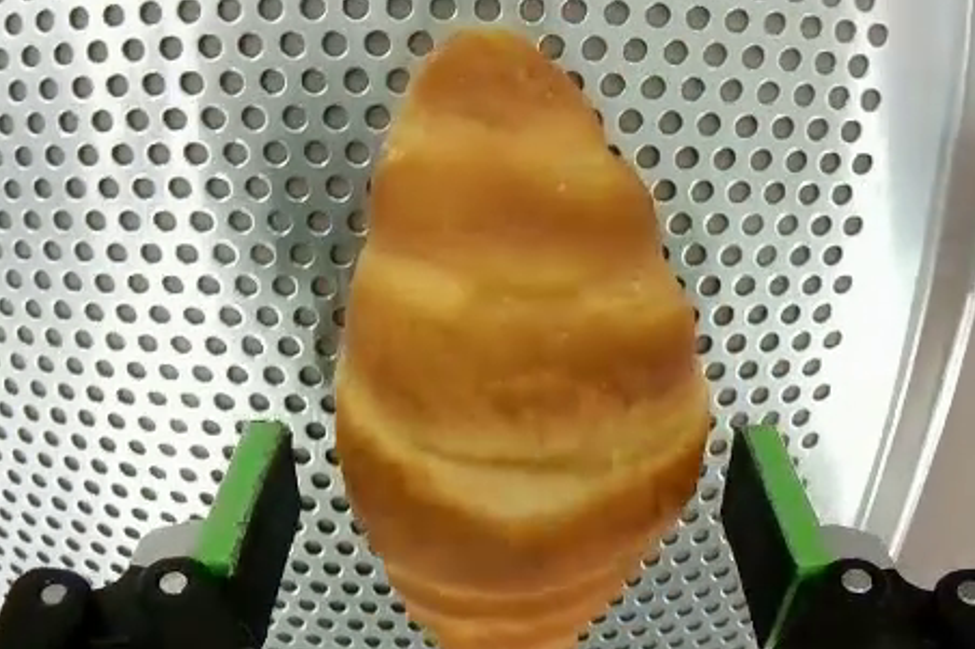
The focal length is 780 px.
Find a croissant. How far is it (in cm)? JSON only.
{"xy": [514, 339], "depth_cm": 11.7}
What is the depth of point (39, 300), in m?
0.154
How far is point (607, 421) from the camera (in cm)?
11.8
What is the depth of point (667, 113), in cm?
15.2
